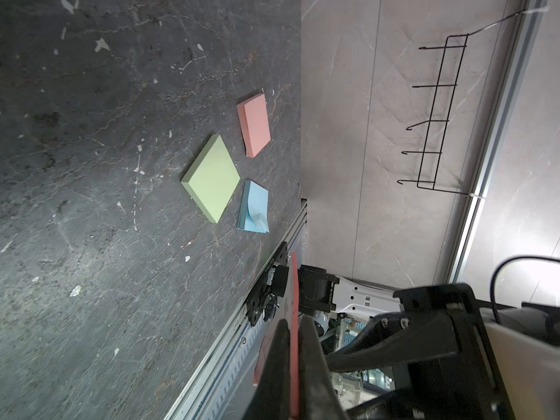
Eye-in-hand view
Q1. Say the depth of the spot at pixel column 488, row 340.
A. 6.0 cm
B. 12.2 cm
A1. B.

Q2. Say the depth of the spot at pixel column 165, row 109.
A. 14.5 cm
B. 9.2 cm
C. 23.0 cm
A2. C.

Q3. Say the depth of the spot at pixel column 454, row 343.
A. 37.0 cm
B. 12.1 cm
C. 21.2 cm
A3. B.

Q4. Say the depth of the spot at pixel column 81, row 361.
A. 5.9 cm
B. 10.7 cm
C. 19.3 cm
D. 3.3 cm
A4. C.

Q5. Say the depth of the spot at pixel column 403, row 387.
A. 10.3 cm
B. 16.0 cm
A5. B.

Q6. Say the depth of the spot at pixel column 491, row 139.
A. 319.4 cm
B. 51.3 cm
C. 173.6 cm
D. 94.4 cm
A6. B.

